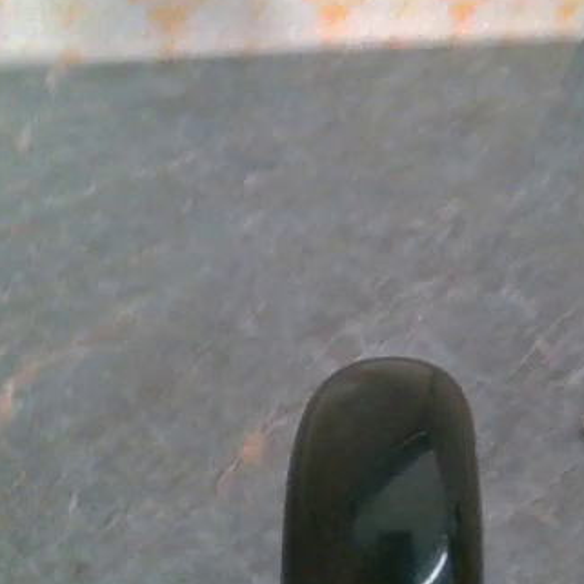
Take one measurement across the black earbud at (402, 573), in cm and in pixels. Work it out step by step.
True size ≈ 1.9 cm
Edges: (283, 579), (481, 570)
Size in pixels = √((481 − 283)² + (579 − 570)²) = 198 px
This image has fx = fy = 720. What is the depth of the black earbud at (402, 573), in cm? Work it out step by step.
Depth = focal length × true size / size in pixels = 720 × 1.9 / 198 = 6.9 cm
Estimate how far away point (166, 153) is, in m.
0.465
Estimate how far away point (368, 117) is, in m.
0.555
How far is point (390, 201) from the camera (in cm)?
49.3
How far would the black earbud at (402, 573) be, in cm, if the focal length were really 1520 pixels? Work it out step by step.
Depth = focal length × true size / size in pixels = 1520 × 1.9 / 198 = 14.6 cm
